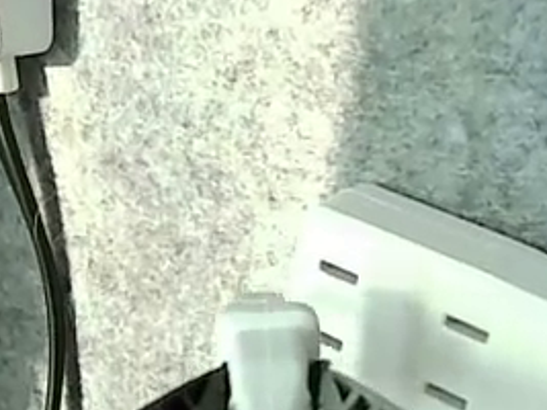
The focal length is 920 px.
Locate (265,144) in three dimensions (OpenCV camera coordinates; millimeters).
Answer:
(-1, -11, 167)

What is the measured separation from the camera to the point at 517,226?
0.15 m

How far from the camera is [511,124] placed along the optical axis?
0.14m

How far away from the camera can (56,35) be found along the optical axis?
0.18 metres

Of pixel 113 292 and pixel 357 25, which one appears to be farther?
pixel 113 292

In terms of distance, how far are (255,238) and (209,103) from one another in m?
0.03

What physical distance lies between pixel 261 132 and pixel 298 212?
1.6 centimetres

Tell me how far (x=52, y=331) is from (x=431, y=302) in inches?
3.62

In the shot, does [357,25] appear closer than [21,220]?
Yes

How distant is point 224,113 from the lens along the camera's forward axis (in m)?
0.17

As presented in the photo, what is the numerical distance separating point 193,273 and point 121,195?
2.2cm

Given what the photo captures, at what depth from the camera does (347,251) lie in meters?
0.15

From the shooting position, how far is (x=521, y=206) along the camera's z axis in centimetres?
14.7

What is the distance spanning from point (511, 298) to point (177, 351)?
78mm

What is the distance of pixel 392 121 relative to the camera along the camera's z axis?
0.15 meters

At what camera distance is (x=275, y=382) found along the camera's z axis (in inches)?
4.83

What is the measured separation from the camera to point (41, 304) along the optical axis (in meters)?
0.20

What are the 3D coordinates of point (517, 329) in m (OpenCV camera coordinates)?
(0.036, 0.018, 0.136)

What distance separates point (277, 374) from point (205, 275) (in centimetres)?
5.9

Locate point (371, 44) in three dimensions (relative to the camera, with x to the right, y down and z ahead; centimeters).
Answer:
(1.6, -2.6, 15.3)
